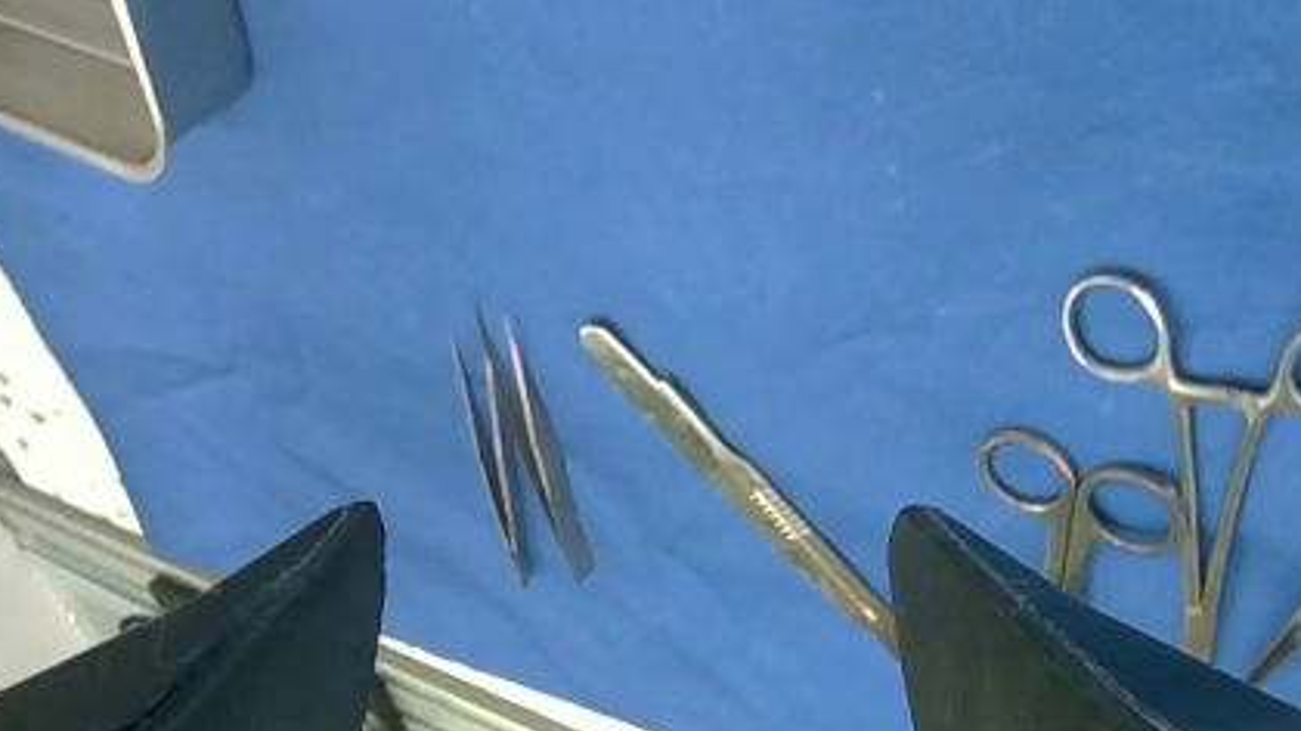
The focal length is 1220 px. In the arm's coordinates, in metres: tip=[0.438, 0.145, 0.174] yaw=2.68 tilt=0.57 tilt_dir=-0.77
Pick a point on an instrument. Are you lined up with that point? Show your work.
Instrument: at (1073, 515)
Spot straight below the gripper: (1034, 34)
Error right in the picture ≈ 0.036 m
Error up in the picture ≈ -0.124 m
Picture right, in the arm's axes = (cos(yaw), sin(yaw)) = (cos(2.68), sin(2.68)) = (-0.895, 0.445)
Picture up, in the arm's axes = (-sin(yaw), cos(yaw)) = (-0.445, -0.895)
Move = error right × picture right + error up × picture up = 0.036 × (-0.895, 0.445) + (-0.124) × (-0.445, -0.895) = (0.023, 0.127) m
Goal = tip + move = (0.438, 0.145) + (0.023, 0.127) = (0.461, 0.272) m
Length of the move = √(0.023² + 0.127²) = 0.129 m
Lined up (within 0.02 m)? 0.129 ≥ 0.02, so no
